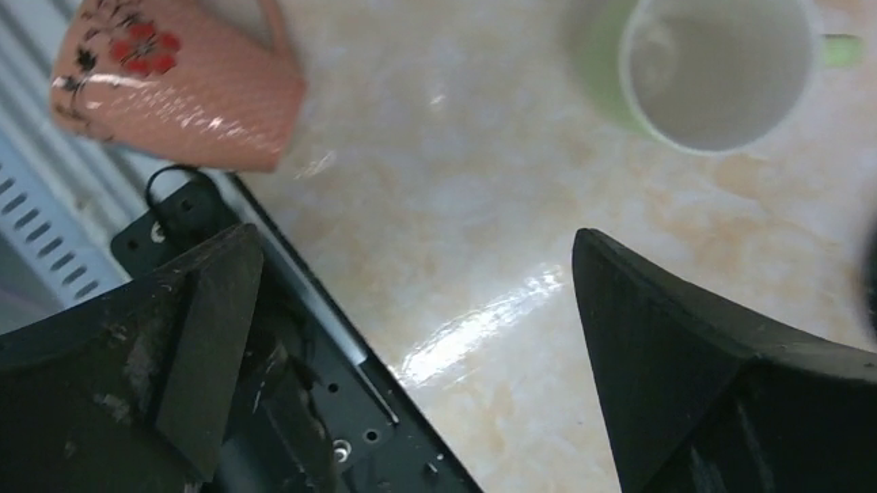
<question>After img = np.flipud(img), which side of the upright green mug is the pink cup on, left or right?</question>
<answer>Left.</answer>
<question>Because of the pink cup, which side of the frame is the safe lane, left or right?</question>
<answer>Right.</answer>
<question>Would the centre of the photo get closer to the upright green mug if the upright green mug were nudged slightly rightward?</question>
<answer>No.</answer>
